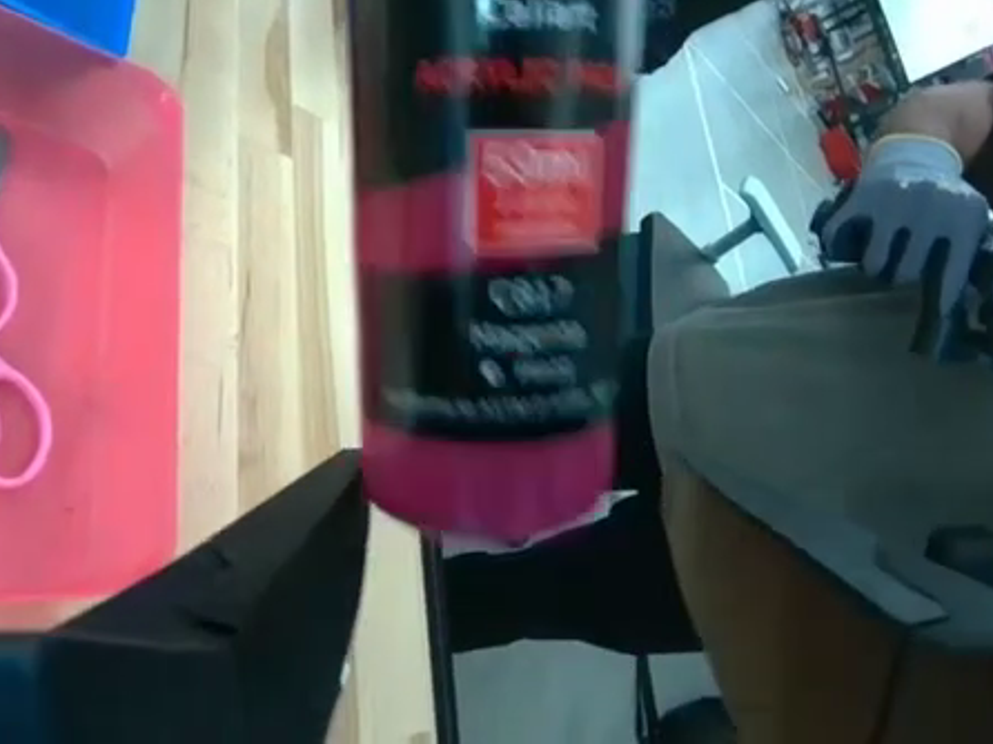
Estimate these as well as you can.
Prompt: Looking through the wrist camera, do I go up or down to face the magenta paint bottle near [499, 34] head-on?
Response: up

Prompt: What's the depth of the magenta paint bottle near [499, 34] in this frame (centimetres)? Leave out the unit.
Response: 6.9

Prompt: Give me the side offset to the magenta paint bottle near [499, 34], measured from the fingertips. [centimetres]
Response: 0.6 to the left

